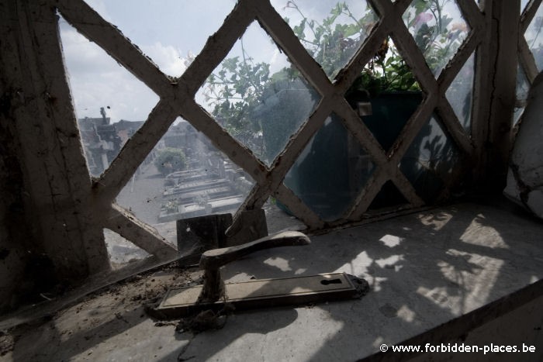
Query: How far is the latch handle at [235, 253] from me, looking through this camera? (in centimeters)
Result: 28.0cm
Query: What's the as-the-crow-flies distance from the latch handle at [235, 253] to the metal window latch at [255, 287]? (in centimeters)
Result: 6.1cm
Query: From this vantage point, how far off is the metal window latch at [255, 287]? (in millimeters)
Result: 316mm
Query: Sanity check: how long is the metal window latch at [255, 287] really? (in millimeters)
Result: 219mm
